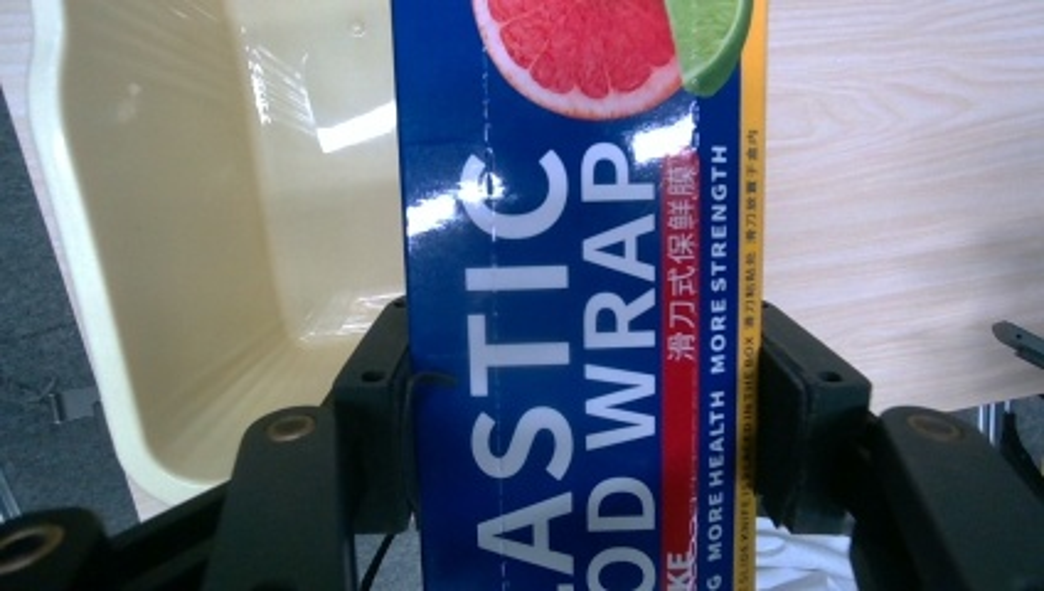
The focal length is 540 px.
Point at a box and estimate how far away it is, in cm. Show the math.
Pixel: (582, 121)
Endpoints: (409, 295), (759, 295)
Apparent size = 759 - 409 = 350 px
Real size: about 5.2 cm
Depth = focal length * real size / apparent size = 540 * 5.2 / 350 = 8.0 cm
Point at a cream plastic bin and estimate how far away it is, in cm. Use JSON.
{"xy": [212, 104], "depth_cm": 27.3}
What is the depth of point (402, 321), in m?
0.09
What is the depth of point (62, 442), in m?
0.96
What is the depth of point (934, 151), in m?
0.39
